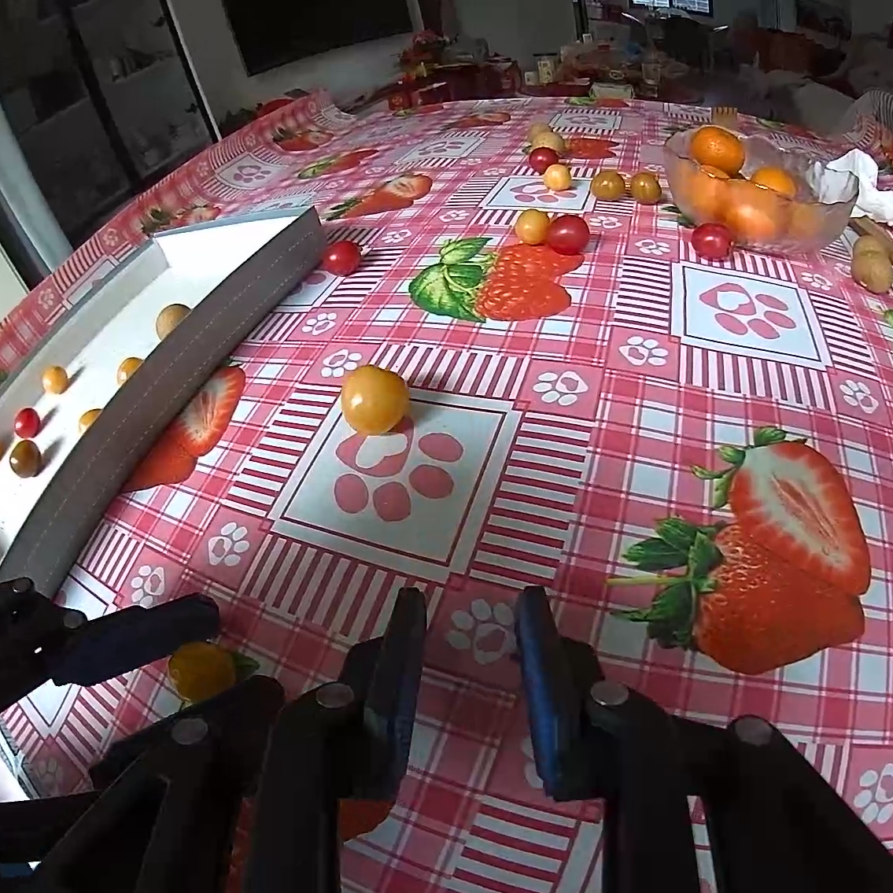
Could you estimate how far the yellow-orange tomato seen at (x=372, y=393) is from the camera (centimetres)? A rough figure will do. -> It's roughly 16 centimetres from the lens.
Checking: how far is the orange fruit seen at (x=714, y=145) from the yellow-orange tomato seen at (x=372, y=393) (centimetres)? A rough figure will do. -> Around 26 centimetres.
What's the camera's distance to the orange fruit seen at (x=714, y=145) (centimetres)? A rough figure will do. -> Its depth is about 21 centimetres.
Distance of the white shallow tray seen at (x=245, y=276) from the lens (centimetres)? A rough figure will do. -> It's roughly 22 centimetres from the lens.
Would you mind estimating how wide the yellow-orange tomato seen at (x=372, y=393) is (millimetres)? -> Around 24 millimetres across.
